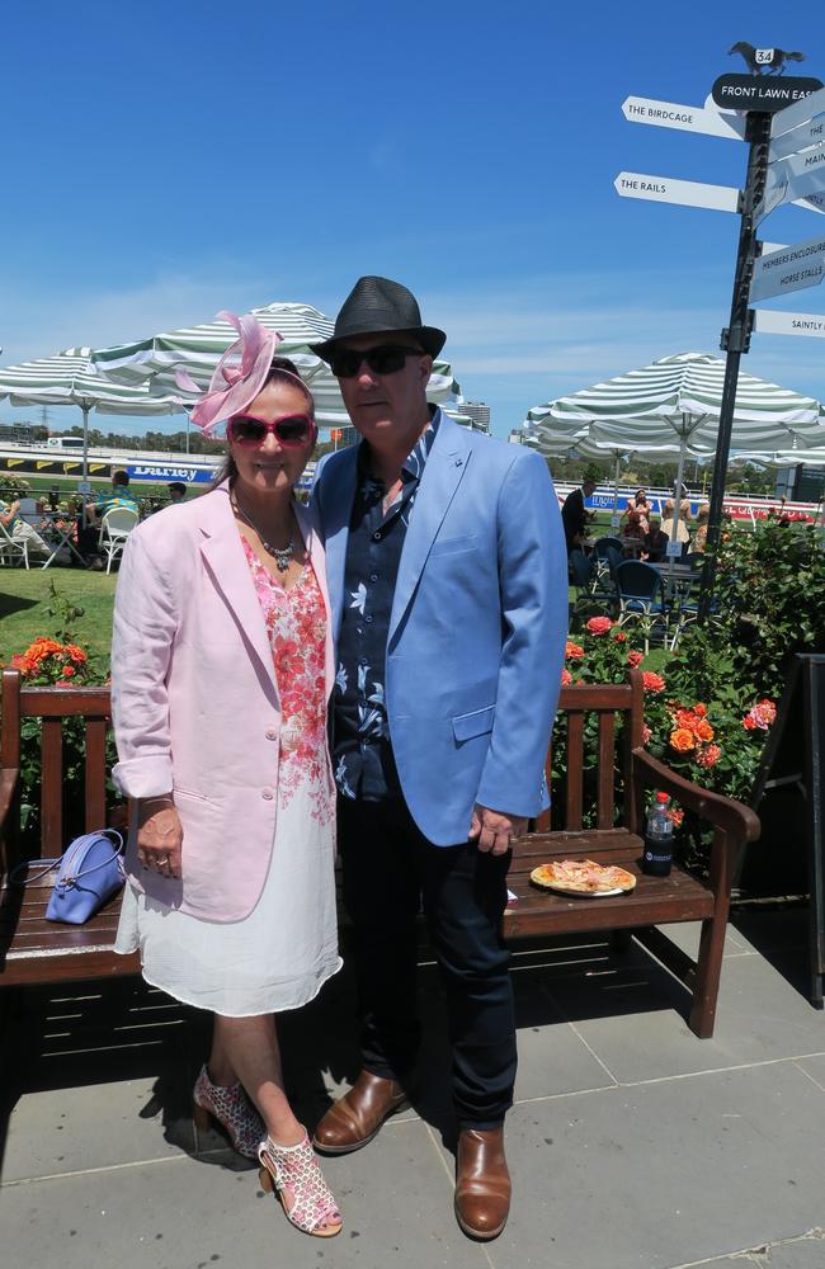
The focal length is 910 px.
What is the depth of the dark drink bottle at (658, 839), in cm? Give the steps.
Opposite edges: (662, 791), (655, 876)
Actual size ≈ 28.0 cm
Apparent size = √((662 - 655)² + (876 - 791)²) = 85 px
Depth = focal length × actual size / apparent size = 910 × 28.0 / 85 = 299.8 cm
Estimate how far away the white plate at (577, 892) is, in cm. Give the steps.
Opposite edges: (536, 889), (629, 893)
Actual size ≈ 28.5 cm
Apparent size = √((629 - 536)² + (893 - 889)²) = 93 px
Depth = focal length × actual size / apparent size = 910 × 28.5 / 93 = 278.9 cm
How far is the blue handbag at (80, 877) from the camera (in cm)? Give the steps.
Opposite edges: (84, 834), (84, 924)
Actual size ≈ 25.2 cm
Apparent size = 924 - 834 = 90 px
Depth = focal length × actual size / apparent size = 910 × 25.2 / 90 = 254.8 cm
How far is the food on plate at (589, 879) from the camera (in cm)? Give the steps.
Opposite edges: (529, 878), (636, 878)
Actual size ≈ 33.6 cm
Apparent size = 636 - 529 = 107 px
Depth = focal length × actual size / apparent size = 910 × 33.6 / 107 = 285.8 cm
